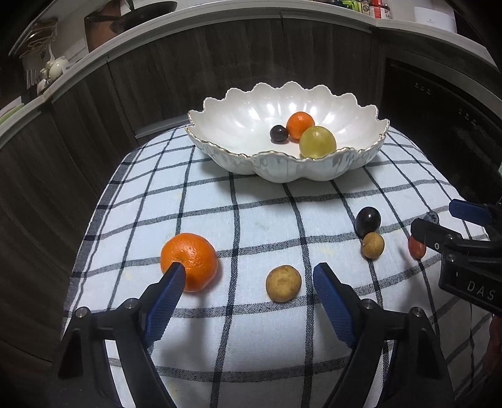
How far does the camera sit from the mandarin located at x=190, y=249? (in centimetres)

I'd say 13.4 cm.

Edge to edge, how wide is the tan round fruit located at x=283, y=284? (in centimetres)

About 2.5 cm.

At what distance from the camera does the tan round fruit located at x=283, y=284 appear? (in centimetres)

12.3 cm or so.

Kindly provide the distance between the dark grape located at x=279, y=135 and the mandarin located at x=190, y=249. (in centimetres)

Best guess: 20.4 cm.

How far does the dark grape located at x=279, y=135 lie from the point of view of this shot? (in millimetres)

It's roughly 257 mm from the lens.

